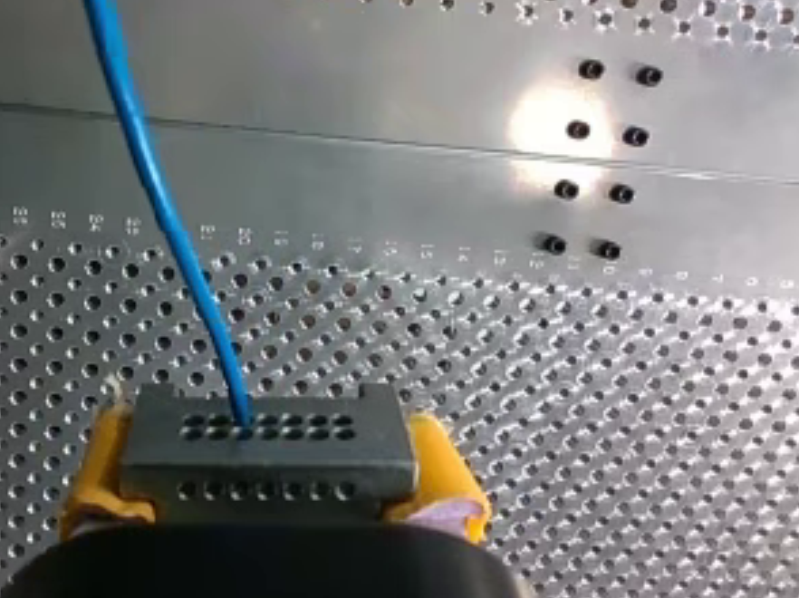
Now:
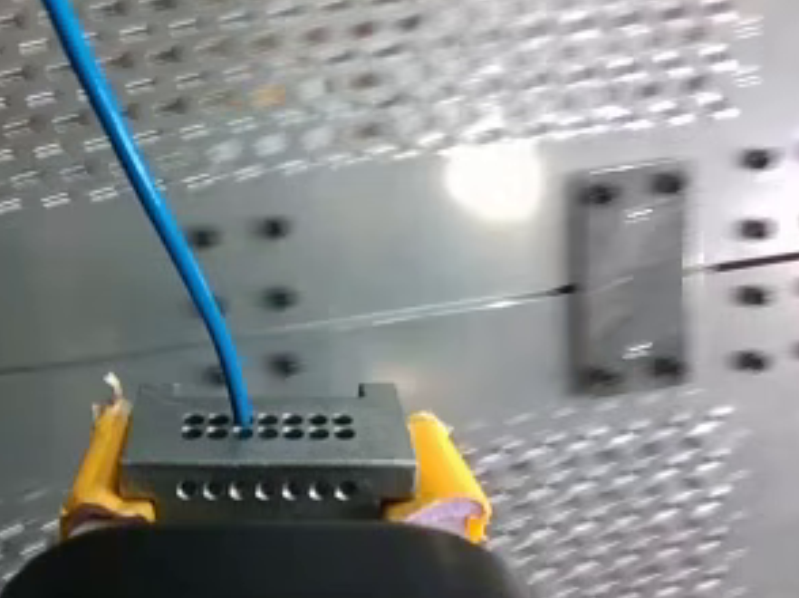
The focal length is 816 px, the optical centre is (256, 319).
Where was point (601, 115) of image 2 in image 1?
out of view
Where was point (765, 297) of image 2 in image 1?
out of view
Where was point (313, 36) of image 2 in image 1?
out of view
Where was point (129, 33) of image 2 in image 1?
out of view
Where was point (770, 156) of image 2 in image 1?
out of view
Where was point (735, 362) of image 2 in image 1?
out of view
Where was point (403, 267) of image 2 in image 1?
[740, 136]
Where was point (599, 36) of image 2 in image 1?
out of view
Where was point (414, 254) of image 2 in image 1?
[752, 127]
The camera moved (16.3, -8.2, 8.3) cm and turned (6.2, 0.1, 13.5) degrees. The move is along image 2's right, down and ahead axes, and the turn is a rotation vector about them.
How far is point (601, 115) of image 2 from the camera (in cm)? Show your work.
Match in image 1: out of view, so can't triangulate
Estimated depth ≈ 34.9 cm
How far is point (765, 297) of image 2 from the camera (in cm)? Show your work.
Match in image 1: out of view, so can't triangulate
Estimated depth ≈ 36.9 cm
